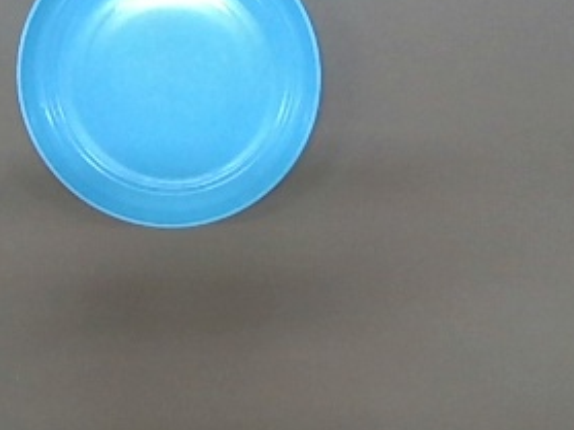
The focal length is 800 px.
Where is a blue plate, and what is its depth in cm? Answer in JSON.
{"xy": [167, 73], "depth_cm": 53.7}
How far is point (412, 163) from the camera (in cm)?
56.0
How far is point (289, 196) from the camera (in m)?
0.563
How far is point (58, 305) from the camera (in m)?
0.576
